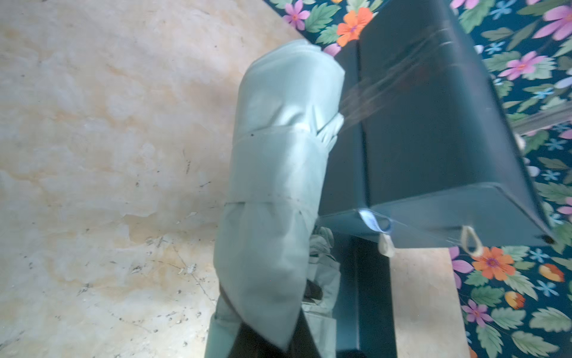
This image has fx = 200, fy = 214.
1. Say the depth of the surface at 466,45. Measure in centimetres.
Around 17.1 cm.
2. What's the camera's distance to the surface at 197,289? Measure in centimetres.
Roughly 21.8 cm from the viewpoint.
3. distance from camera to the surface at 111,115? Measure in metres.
Approximately 0.218 m.
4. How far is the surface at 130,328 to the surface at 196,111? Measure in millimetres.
Somewhere around 235 mm.
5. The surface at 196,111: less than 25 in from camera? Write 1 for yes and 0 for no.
1
